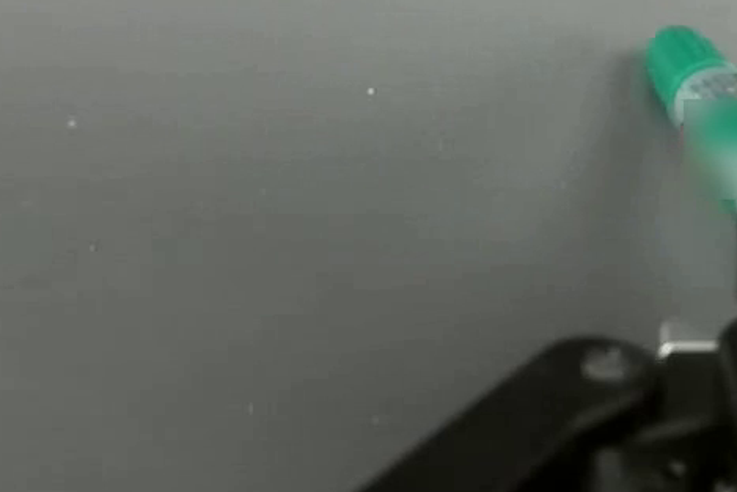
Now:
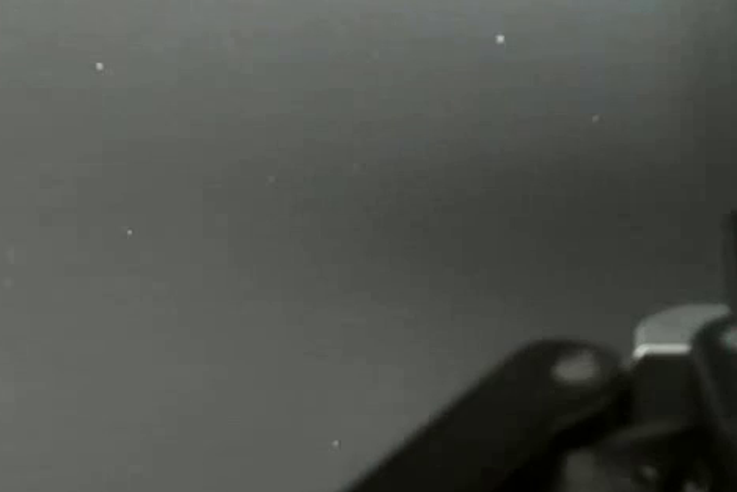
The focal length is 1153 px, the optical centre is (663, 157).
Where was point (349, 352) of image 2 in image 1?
[264, 333]
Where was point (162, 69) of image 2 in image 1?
[122, 125]
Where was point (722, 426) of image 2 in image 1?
on the gripper
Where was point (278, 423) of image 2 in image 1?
[208, 393]
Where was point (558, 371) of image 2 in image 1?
on the gripper
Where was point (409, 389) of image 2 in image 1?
[310, 359]
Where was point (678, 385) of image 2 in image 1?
on the gripper
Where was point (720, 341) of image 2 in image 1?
on the gripper
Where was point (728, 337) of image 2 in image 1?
on the gripper
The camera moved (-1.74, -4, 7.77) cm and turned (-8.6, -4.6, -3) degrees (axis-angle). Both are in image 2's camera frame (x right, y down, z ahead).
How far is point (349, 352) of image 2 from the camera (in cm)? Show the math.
In image 1: (264, 333)
Lens distortion: small
Corrected for the turn = (264, 333) rotated by (8.6, 4.6, 3) degrees = (365, 139)
Shift in y = 139 - 352 = -213 px
Pixels from centre = 139 - 157 = -18 px
Depth = (focal length · move down - pixels from centre · move ahead) / shift = (1153 · (-4) - (-18) · 7.77) / (-213) = (-4612 - (-139.86)) / (-213) = -4472.14 / (-213) = 21.0 cm
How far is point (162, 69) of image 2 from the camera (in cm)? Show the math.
In image 1: (122, 125)
Lens distortion: small
Corrected for the turn = (122, 125) rotated by (8.6, 4.6, 3) degrees = (230, -72)
Shift in y = -72 - 69 = -141 px
Pixels from centre = -72 - 157 = -229 px
Depth = (focal length · move down - pixels from centre · move ahead) / shift = (1153 · (-4) - (-229) · 7.77) / (-141) = (-4612 - (-1779.33)) / (-141) = -2832.67 / (-141) = 20.1 cm
